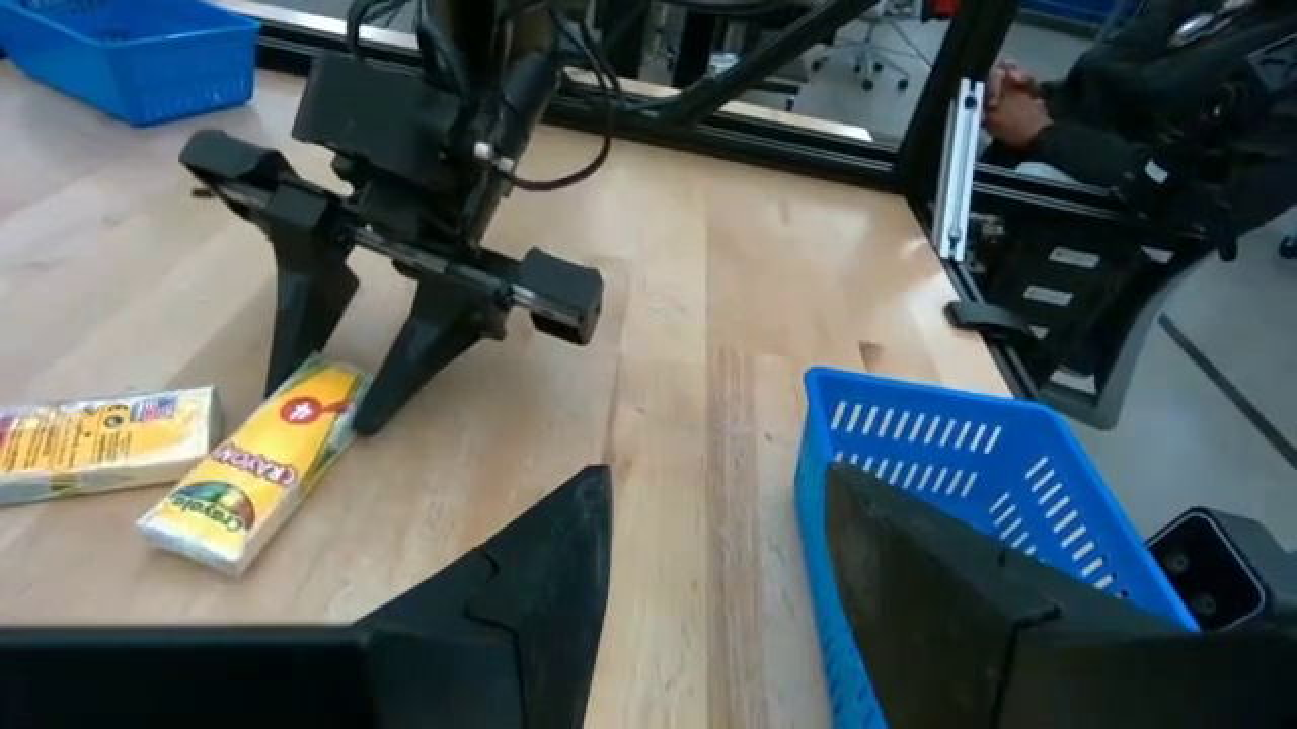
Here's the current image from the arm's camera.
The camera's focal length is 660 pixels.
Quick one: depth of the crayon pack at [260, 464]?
About 22.9 cm from the camera.
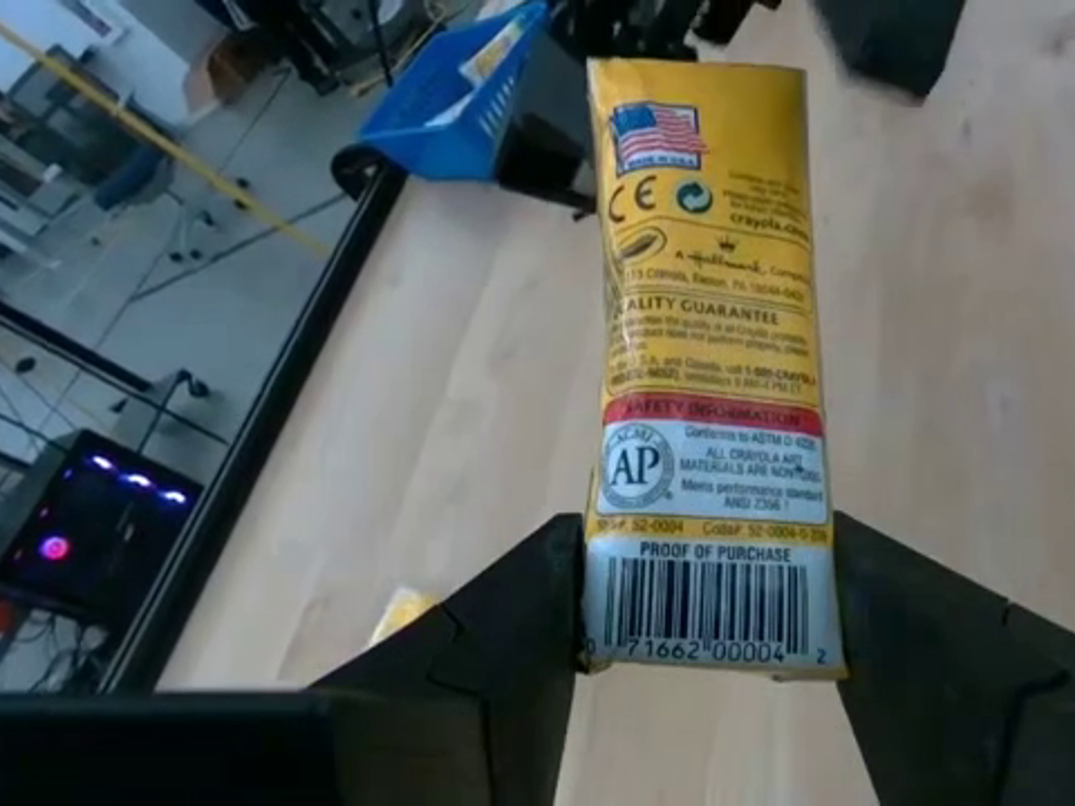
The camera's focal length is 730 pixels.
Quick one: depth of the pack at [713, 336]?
About 8.9 cm from the camera.
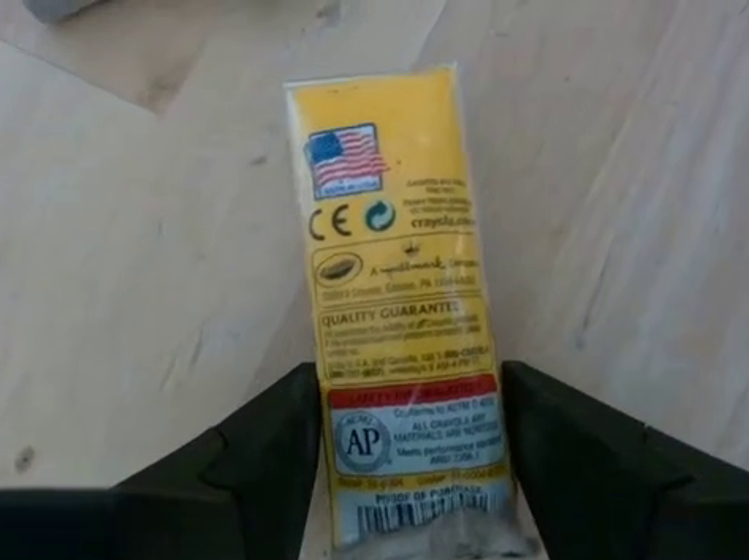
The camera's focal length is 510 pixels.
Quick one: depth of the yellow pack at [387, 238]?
About 8.8 cm from the camera.
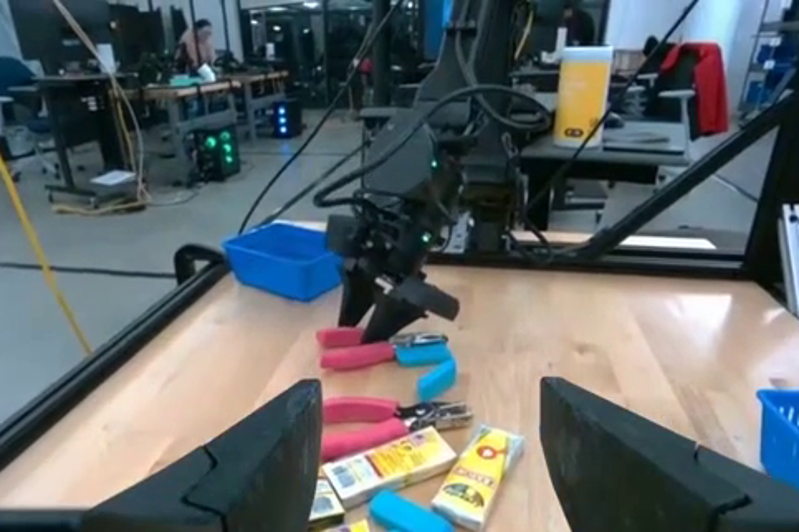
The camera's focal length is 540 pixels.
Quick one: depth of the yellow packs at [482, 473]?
About 37.0 cm from the camera.
